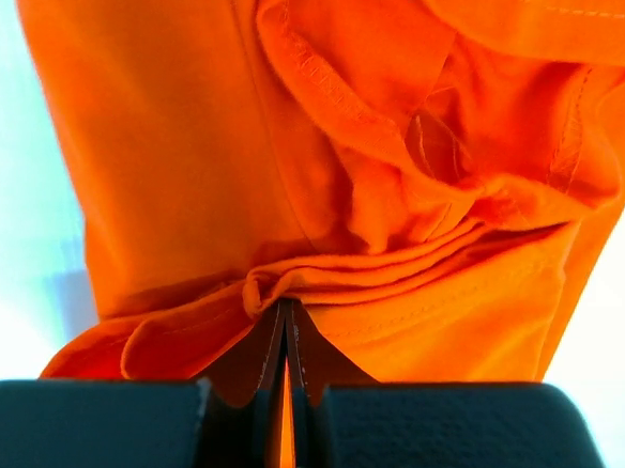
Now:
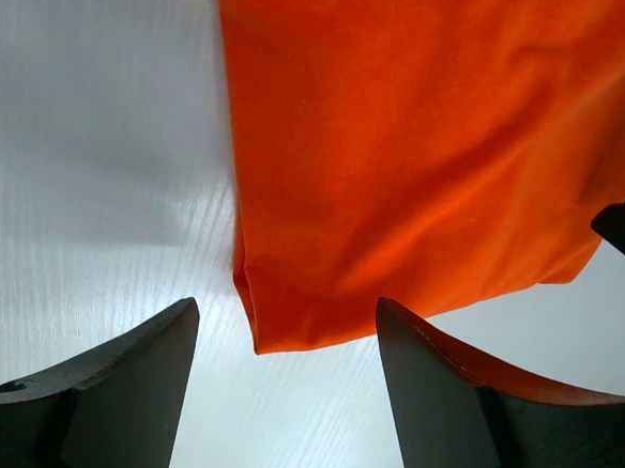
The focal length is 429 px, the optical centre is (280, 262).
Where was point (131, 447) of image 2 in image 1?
on the gripper
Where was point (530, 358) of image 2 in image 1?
out of view
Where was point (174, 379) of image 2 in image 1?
on the gripper
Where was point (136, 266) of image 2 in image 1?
out of view
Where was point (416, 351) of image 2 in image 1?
on the gripper
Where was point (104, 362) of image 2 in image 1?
on the gripper
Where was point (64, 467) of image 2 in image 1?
on the gripper
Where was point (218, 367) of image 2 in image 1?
out of view
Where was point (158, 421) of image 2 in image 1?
on the gripper
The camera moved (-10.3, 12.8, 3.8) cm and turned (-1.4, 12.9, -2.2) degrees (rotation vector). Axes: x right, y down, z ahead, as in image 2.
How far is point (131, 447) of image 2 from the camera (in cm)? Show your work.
Match in image 1: it moves with the camera, so can't triangulate
Estimated depth: about 9.4 cm
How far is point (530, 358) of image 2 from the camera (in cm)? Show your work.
Match in image 1: out of view, so can't triangulate
Estimated depth: about 28.4 cm
